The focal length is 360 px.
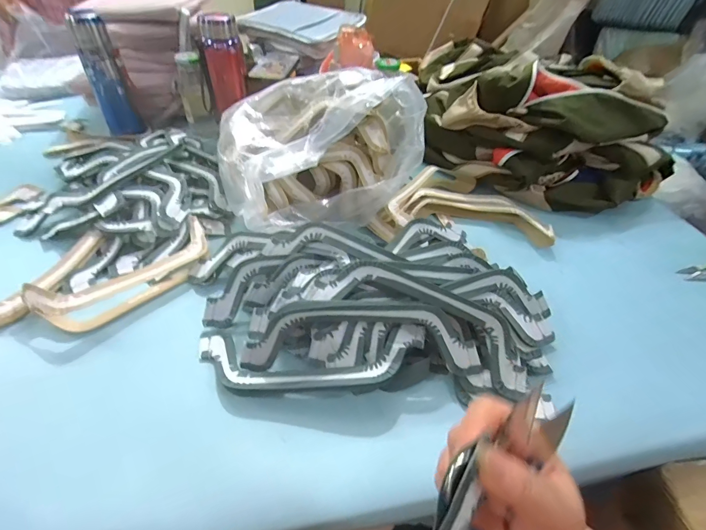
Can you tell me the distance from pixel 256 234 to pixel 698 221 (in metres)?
1.429

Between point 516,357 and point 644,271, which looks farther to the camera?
point 644,271

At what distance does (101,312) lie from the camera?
0.458m

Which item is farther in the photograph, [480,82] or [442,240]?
[480,82]

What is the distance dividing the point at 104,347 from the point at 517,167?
26.87 inches

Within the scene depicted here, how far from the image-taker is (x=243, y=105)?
557 mm

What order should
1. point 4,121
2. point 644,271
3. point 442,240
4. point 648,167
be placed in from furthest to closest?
1. point 4,121
2. point 648,167
3. point 644,271
4. point 442,240

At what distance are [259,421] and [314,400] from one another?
0.201ft

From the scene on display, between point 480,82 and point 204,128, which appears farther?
point 204,128

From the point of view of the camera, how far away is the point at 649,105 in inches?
26.28

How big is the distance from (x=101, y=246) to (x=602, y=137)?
902 mm

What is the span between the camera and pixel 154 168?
602mm

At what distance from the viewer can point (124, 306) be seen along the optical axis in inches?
18.64

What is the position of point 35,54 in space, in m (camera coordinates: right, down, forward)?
(-0.932, -0.618, 1.058)

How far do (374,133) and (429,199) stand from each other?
0.159m

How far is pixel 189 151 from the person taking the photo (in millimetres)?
707

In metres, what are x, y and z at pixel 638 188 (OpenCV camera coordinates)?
(0.554, -0.149, 0.699)

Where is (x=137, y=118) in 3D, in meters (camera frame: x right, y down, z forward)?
(-0.471, -0.321, 0.787)

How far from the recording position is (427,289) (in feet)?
1.356

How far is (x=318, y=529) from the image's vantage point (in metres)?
0.326

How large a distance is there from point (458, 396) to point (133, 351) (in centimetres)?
38.5

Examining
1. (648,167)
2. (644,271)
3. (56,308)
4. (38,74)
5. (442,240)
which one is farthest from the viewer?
(38,74)

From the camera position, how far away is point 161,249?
521mm
